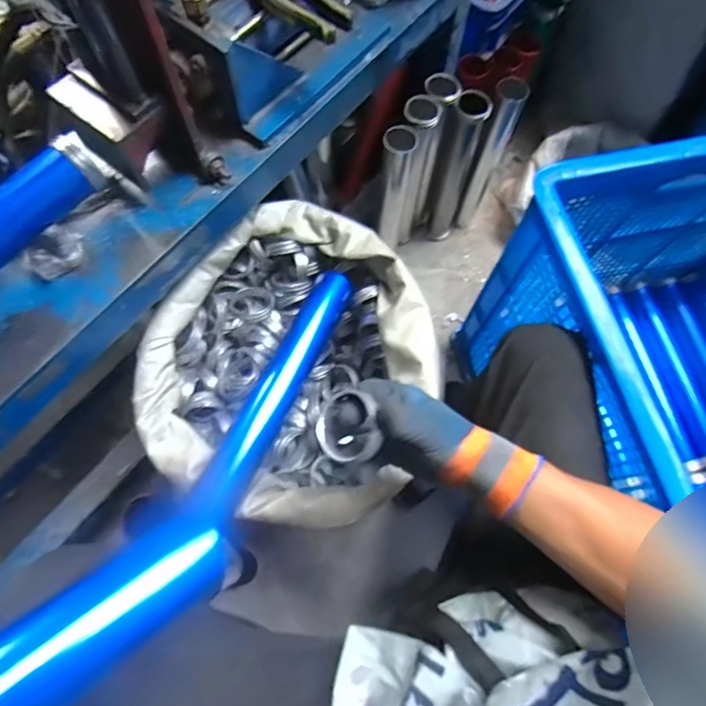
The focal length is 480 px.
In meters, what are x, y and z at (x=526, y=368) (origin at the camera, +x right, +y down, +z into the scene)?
(0.188, 0.017, 0.520)

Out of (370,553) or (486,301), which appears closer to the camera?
(486,301)

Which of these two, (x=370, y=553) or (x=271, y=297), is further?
(x=370, y=553)

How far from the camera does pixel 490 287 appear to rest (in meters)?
0.792

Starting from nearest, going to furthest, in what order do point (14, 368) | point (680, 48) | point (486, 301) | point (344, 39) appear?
point (14, 368)
point (344, 39)
point (486, 301)
point (680, 48)

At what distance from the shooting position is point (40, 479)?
3.020ft

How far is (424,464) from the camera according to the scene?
41.3 centimetres

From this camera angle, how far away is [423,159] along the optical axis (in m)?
0.858

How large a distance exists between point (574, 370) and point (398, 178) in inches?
19.29

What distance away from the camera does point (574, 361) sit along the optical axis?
52.3 cm

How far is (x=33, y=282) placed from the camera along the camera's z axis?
1.615 ft

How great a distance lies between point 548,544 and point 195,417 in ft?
1.471

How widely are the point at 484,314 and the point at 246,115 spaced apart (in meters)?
0.499

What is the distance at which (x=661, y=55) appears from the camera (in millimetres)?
960

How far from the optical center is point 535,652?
1.334ft

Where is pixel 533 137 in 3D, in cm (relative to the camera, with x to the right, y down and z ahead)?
(42.4, -50.7, 112.8)

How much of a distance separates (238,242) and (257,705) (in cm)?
50.0

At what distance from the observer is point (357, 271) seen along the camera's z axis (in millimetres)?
632

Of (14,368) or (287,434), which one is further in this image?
(287,434)

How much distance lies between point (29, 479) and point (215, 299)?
0.576 m

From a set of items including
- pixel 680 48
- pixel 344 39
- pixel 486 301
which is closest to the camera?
pixel 344 39

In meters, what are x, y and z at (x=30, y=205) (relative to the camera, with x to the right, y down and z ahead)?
(-0.326, -0.150, 0.490)

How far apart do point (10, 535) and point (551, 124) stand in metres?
1.498
